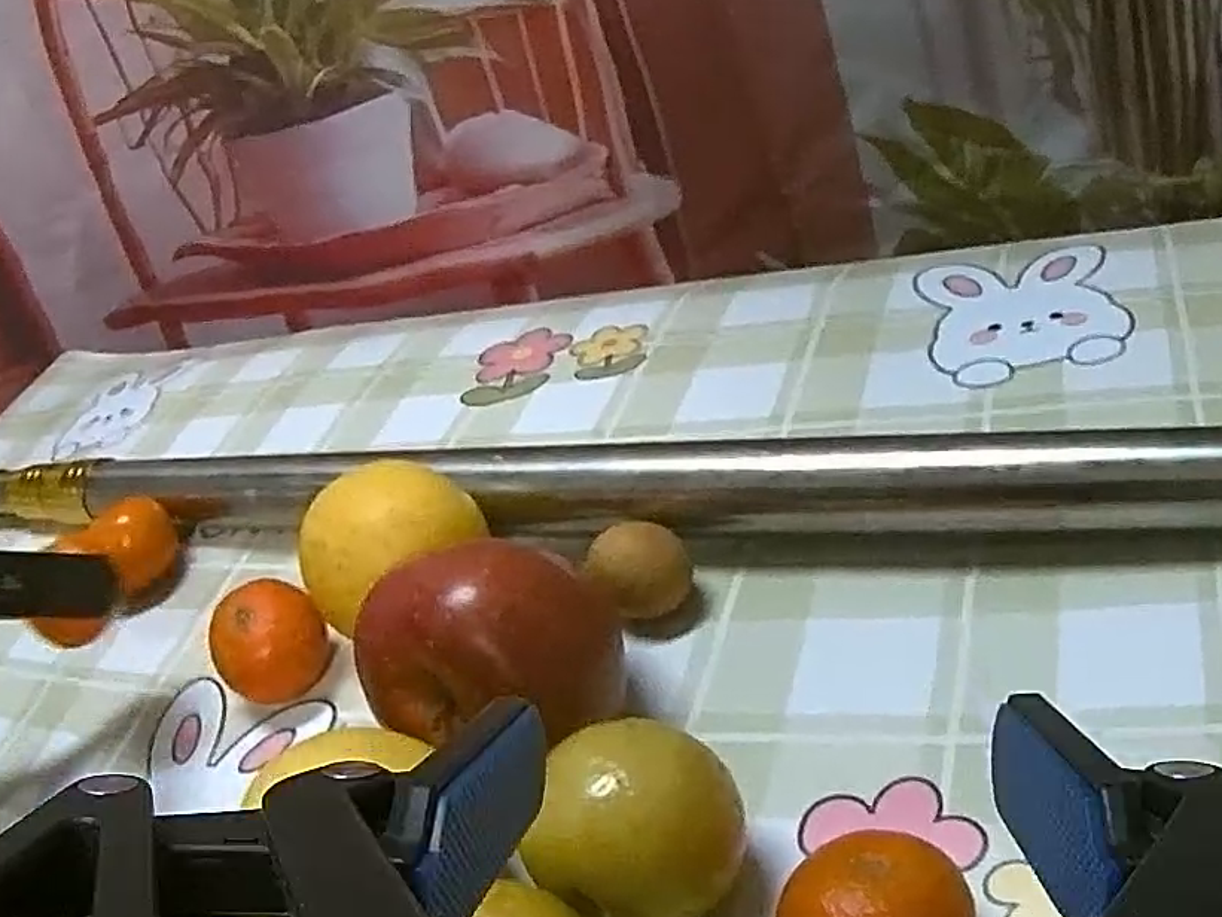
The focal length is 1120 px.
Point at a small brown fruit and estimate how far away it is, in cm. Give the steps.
Position in the image: (639, 567)
Edge pixels: (607, 528), (679, 610)
Size in pixels = sqrt((679 - 607)^2 + (610 - 528)^2) = 109 px
Actual size ≈ 2.9 cm
Depth = focal length * actual size / size in pixels = 1120 * 2.9 / 109 = 29.8 cm
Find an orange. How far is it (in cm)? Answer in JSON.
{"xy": [872, 914], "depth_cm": 18.6}
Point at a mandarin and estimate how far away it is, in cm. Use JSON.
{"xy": [265, 640], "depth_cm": 29.7}
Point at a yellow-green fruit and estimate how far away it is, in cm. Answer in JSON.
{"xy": [630, 823], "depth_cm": 20.3}
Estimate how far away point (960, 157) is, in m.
0.599
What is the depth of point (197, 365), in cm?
53.5
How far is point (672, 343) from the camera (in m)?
0.421
